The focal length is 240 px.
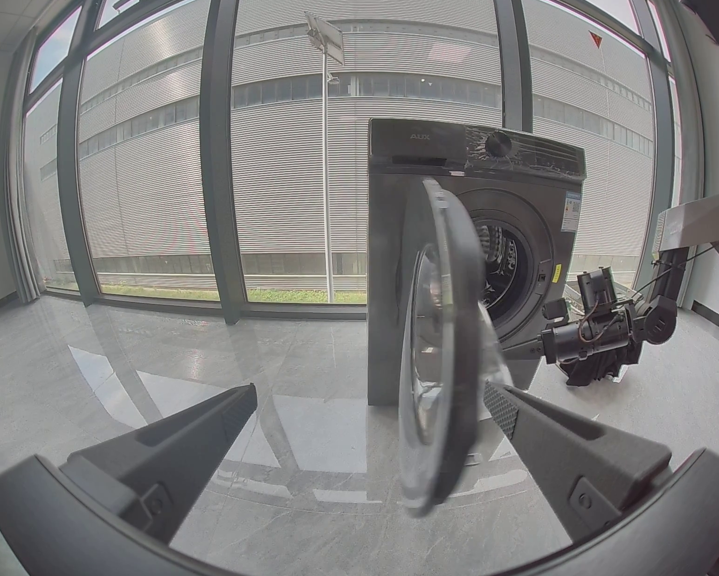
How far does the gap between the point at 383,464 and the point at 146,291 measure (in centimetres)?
178.8

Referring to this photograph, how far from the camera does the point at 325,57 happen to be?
838 mm

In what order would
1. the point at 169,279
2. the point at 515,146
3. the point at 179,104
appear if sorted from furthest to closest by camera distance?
the point at 169,279
the point at 179,104
the point at 515,146

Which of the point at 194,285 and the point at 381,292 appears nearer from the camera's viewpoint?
the point at 381,292

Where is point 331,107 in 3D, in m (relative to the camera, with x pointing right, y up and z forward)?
(-0.137, 0.842, 0.948)

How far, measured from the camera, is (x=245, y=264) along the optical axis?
50.24 inches

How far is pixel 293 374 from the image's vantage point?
92.4 cm

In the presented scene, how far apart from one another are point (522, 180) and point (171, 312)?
1.865 metres

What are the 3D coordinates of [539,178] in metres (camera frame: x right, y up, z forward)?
(0.433, 0.255, 0.457)

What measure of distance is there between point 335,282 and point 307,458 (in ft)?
2.844

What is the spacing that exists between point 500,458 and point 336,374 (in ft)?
2.061

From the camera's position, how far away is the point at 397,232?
1.736 feet

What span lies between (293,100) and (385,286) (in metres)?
1.027

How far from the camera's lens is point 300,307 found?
133.9 centimetres

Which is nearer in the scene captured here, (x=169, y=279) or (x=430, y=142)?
(x=430, y=142)

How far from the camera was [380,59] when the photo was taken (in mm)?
840

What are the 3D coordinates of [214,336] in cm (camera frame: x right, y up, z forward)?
(-74.2, -25.8, 113.2)

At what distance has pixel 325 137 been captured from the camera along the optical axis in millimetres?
1010

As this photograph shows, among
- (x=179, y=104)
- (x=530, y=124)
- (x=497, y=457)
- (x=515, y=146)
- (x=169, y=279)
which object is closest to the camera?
(x=515, y=146)

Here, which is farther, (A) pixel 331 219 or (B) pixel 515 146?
(A) pixel 331 219

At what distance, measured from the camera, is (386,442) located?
653 millimetres

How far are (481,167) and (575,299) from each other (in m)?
0.701

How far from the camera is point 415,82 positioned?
88.5 cm
